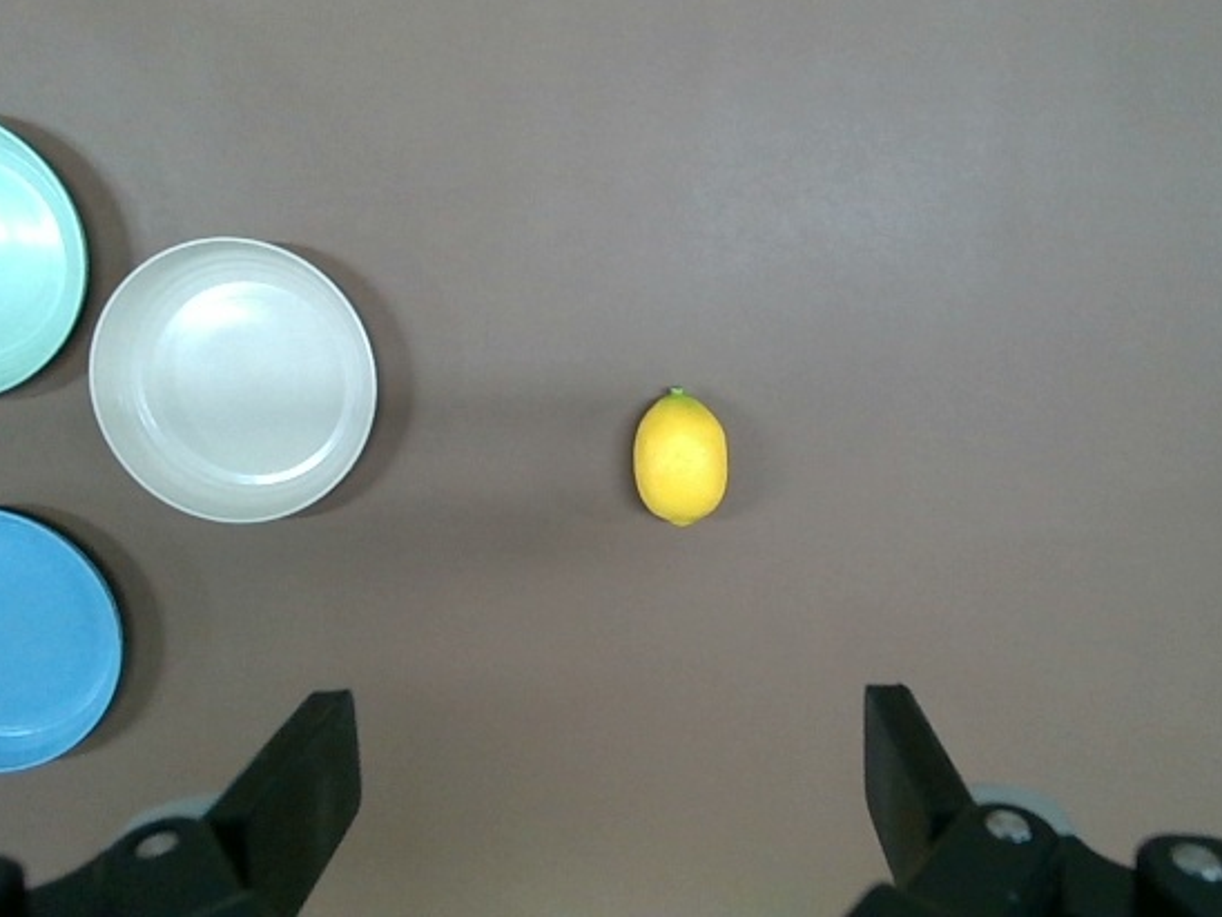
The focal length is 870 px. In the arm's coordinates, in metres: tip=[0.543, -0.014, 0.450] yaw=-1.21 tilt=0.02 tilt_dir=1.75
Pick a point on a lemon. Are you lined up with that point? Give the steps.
Lemon: pixel (681, 454)
Going straight down, the gripper lands at: (660, 405)
Gap right in the image ≈ 0.014 m
Gap up in the image ≈ -0.029 m
Image right, in the arm's axes = (cos(yaw), sin(yaw)) = (cos(-1.21), sin(-1.21)) = (0.353, -0.936)
Image up, in the arm's axes = (-sin(yaw), cos(yaw)) = (0.936, 0.353)
Move = gap right · image right + gap up · image up = 0.014 · (0.353, -0.936) + (-0.029) · (0.936, 0.353) = (-0.022, -0.023) m
New position = tip + move = (0.543, -0.014) + (-0.022, -0.023) = (0.521, -0.037) m
Distance to move = √((-0.022)² + (-0.023)²) = 0.032 m
Lined up (within 0.02 m)? 0.032 ≥ 0.02, so no
